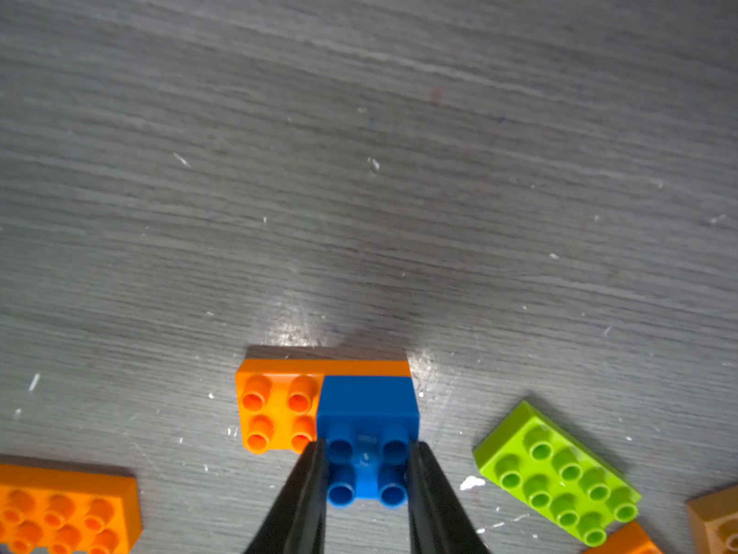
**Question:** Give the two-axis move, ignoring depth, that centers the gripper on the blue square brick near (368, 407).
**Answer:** 3 mm to the left and 12 mm up in the gripper's own frame.

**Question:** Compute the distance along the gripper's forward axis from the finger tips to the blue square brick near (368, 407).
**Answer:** Something like 7 mm.

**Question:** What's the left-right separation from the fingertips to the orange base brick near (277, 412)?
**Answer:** 37 mm to the left, approximately.

